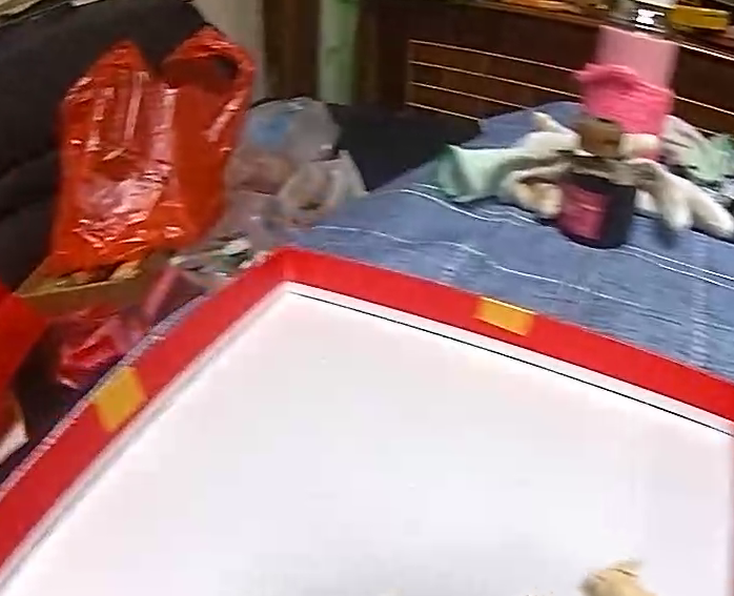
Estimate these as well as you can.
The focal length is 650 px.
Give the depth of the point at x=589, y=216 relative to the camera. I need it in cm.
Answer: 37.4
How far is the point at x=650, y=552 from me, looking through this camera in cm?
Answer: 18.7
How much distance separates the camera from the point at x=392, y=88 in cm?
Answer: 126.7
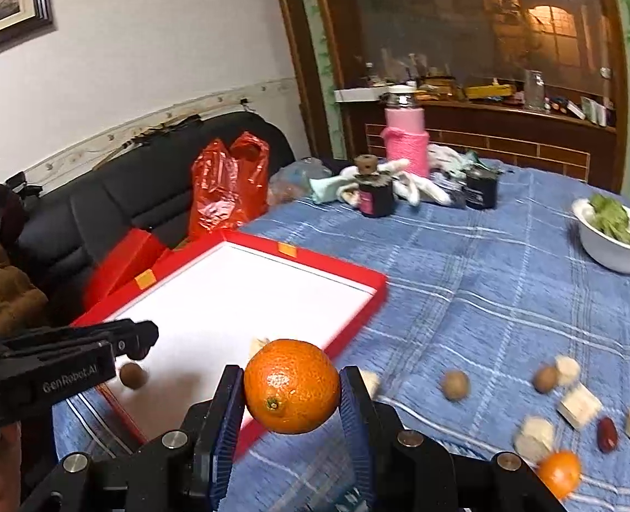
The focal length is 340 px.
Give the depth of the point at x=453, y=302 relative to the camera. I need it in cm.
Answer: 28.6
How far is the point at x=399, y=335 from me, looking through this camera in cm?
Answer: 26.4
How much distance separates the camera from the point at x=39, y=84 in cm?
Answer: 78.0
